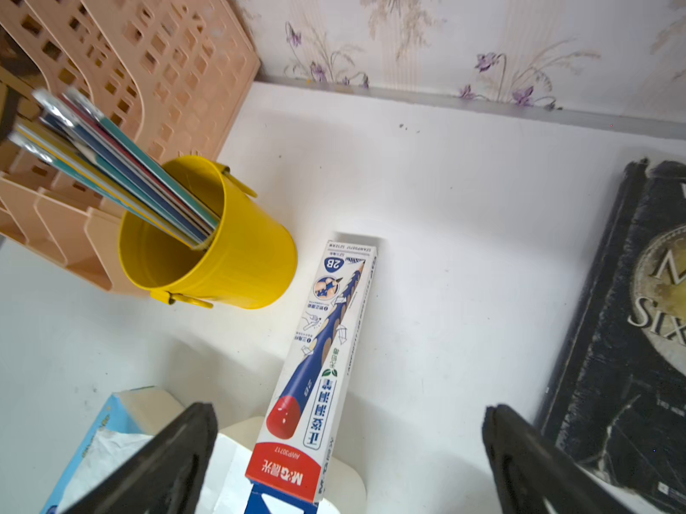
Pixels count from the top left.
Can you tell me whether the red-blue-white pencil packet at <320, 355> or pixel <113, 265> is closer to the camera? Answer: the red-blue-white pencil packet at <320, 355>
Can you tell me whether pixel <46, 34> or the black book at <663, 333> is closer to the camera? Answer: the black book at <663, 333>
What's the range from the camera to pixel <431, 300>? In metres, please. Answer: 0.257 m
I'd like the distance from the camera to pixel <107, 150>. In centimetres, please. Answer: 17.8 cm
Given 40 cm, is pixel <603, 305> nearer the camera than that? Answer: yes
